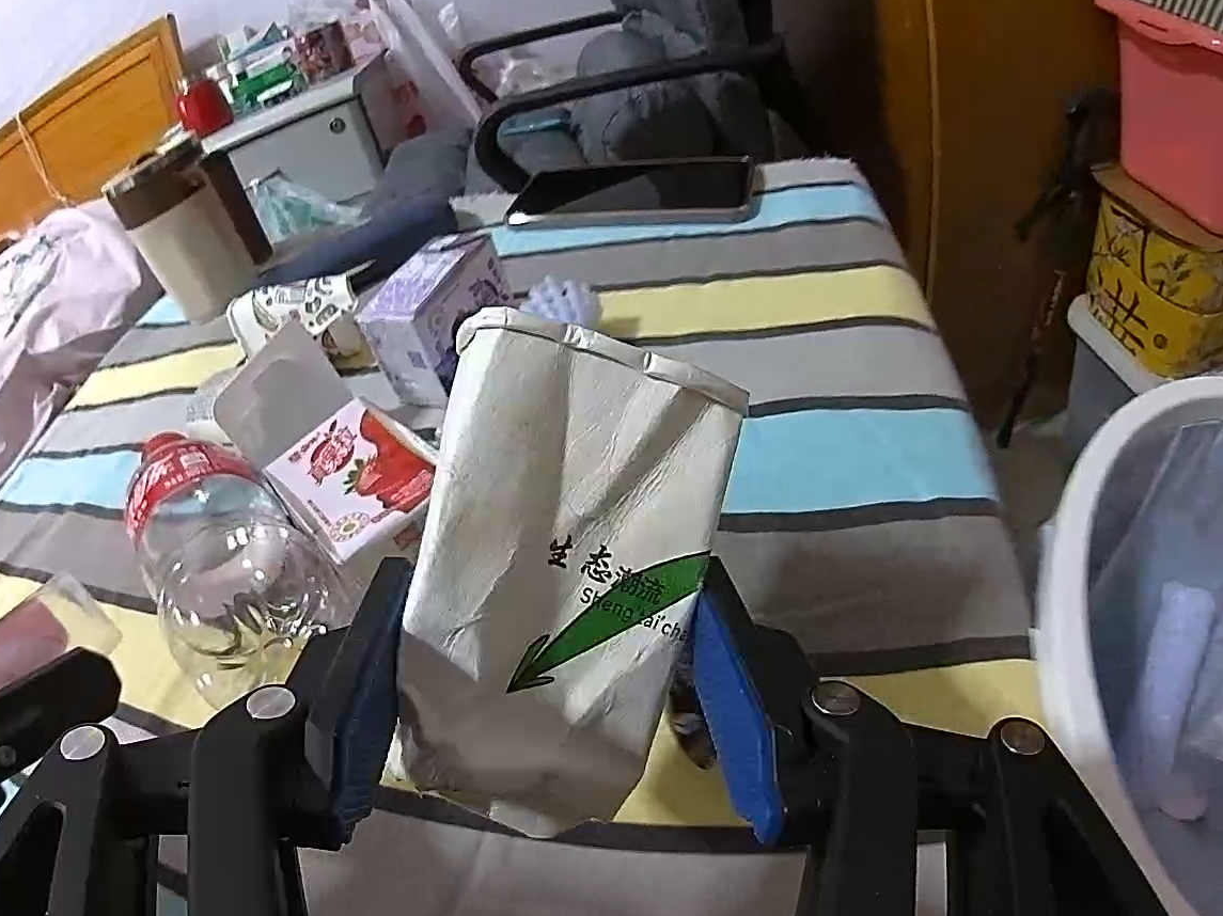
Query: Tell me how wide the crumpled paper bag is. A rough figure will do.
Result: 4 centimetres
Query: depth from camera for the white bin
A rough figure will do.
Result: 15 centimetres
Query: what depth is the crumpled paper bag at
A rough figure will do.
Result: 10 centimetres
